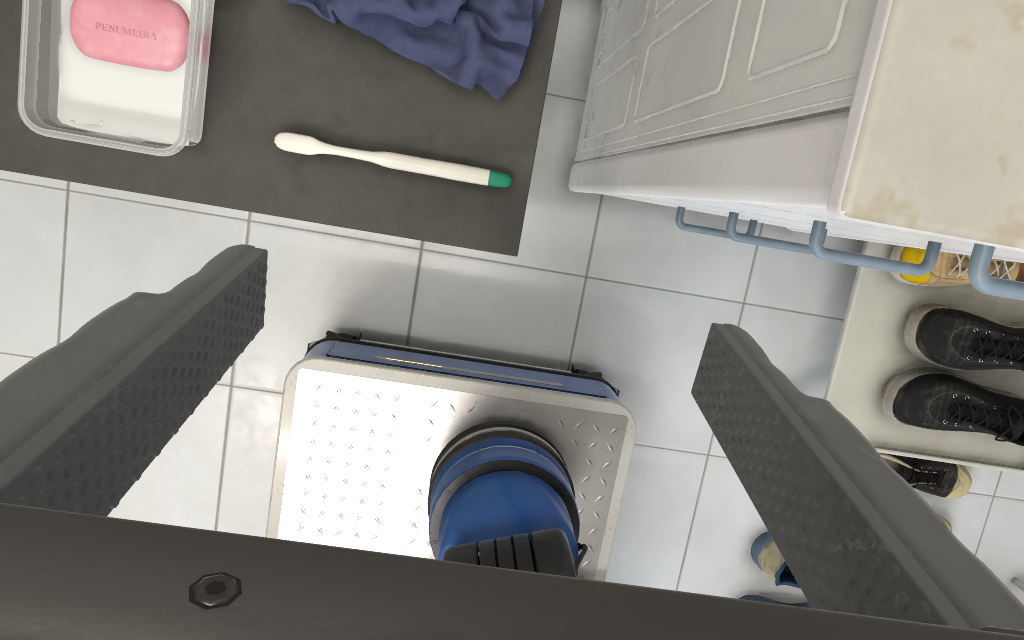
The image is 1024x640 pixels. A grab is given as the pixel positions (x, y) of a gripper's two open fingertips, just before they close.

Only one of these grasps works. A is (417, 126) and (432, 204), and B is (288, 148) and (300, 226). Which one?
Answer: A

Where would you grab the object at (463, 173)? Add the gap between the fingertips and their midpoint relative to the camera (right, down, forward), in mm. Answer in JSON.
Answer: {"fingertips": [[393, 182], [400, 140]], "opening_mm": 34, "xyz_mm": [-93, -128, 569]}

